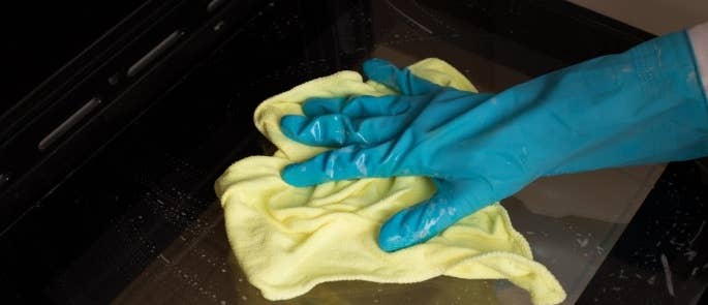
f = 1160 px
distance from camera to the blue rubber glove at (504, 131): 0.785 meters
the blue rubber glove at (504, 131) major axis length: 0.290 meters
